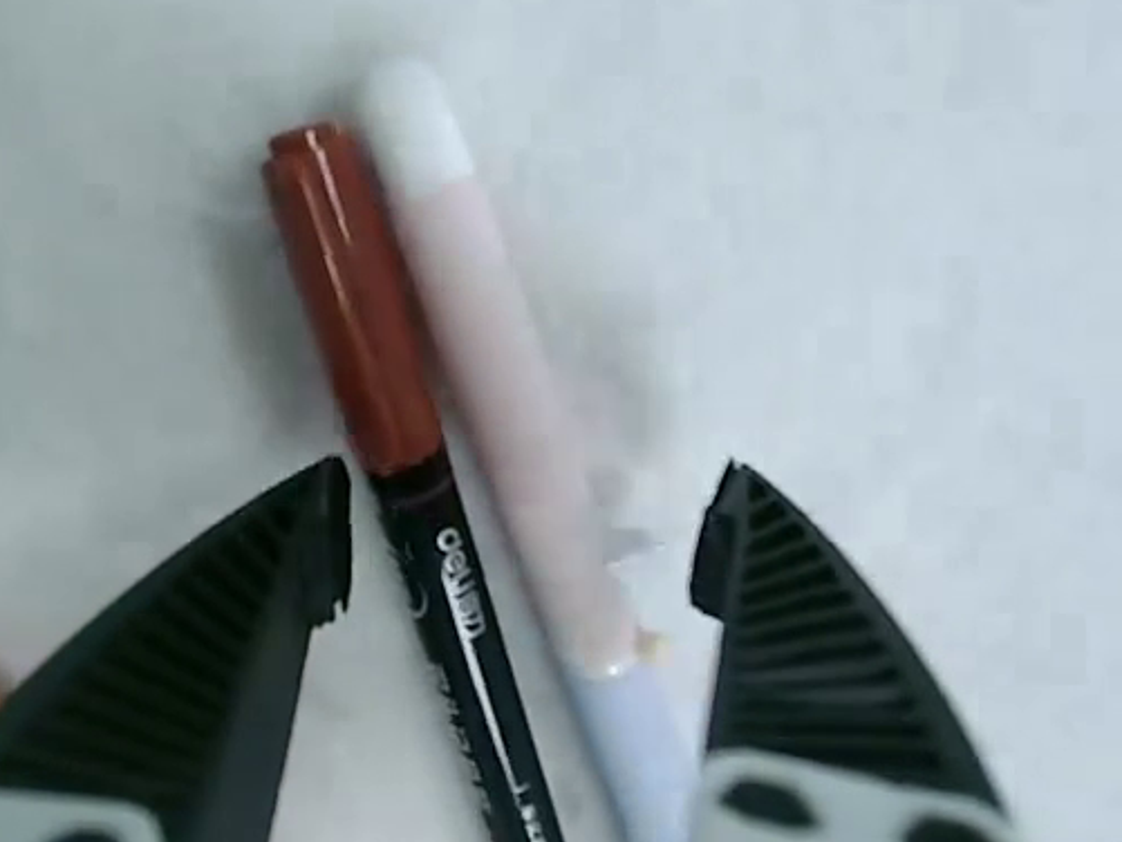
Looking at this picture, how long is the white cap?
1.8 centimetres.
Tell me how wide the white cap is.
1.2 centimetres.
